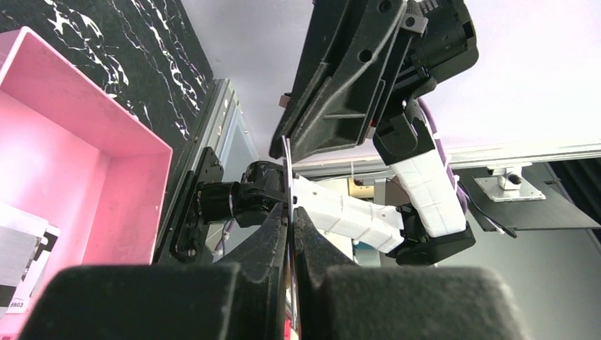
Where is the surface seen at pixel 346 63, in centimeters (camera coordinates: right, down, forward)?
(3.1, -6.5, 18.0)

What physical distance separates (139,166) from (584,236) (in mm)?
3435

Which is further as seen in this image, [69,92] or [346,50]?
[69,92]

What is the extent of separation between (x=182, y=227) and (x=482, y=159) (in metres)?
0.694

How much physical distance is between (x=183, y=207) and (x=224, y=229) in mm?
136

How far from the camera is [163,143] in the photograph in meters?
0.285

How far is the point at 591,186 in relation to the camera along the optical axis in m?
2.595

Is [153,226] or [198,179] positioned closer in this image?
[153,226]

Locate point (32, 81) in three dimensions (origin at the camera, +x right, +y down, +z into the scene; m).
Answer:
(-0.179, -0.063, 0.207)

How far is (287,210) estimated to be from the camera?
0.133 metres

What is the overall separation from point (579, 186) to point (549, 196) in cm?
266.4

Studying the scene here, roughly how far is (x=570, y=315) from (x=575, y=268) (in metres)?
0.397

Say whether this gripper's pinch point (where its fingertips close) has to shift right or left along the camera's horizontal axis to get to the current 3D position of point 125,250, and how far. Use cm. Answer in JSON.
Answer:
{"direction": "left", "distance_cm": 14.4}

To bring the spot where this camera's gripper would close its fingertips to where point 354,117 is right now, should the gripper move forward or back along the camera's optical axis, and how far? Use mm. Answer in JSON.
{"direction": "forward", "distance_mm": 61}

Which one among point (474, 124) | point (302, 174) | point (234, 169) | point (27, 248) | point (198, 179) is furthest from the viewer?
point (302, 174)

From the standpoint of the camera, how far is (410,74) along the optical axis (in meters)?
0.294

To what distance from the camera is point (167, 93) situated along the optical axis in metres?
0.432

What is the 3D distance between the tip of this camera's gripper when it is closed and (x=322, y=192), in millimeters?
317

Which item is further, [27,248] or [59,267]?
[59,267]

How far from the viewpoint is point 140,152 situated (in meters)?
0.299

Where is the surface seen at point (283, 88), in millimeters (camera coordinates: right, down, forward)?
(-23, -177, 646)

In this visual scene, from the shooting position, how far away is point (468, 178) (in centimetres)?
84.4

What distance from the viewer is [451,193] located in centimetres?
39.5

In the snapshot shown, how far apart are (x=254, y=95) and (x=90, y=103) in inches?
17.93

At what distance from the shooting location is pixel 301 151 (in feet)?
0.573

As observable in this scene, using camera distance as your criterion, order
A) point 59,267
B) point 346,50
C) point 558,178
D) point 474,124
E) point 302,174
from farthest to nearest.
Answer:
point 558,178 > point 302,174 > point 474,124 > point 59,267 > point 346,50

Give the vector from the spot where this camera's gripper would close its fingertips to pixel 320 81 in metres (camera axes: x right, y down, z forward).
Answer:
(0.018, -0.074, 0.039)
